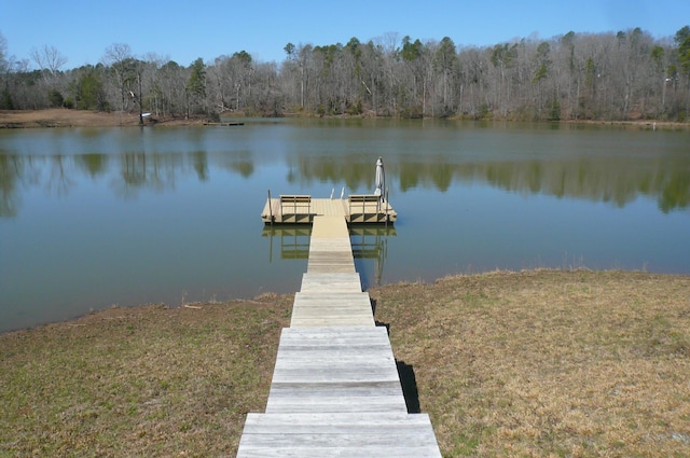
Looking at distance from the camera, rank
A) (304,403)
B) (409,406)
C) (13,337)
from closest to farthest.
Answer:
(304,403) < (409,406) < (13,337)

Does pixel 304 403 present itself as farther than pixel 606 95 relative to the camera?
No

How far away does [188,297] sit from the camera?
10.7 metres

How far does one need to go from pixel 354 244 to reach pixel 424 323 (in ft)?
22.2

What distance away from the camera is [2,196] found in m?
20.8

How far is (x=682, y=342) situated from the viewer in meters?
6.80

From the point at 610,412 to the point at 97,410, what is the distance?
5226mm

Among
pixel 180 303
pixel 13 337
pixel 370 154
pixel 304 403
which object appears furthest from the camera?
pixel 370 154

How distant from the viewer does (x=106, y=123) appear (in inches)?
2437

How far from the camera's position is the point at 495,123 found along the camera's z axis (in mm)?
71812

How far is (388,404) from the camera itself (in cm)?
489

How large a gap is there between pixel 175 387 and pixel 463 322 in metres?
4.27

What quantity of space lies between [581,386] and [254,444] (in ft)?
11.9

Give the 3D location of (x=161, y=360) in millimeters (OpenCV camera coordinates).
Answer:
(-2427, 1737, 7125)

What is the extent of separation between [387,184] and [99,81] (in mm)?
61210

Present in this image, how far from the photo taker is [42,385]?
6434mm

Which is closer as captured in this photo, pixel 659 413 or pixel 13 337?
pixel 659 413

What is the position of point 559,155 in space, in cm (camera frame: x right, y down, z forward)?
(1338, -458, 3375)

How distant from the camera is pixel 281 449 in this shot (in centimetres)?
397

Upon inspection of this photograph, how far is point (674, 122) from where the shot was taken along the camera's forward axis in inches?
2608

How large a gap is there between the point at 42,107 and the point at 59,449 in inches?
3018

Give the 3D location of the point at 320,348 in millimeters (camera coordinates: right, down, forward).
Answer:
(-274, 1354, 6105)

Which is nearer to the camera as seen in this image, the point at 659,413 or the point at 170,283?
the point at 659,413
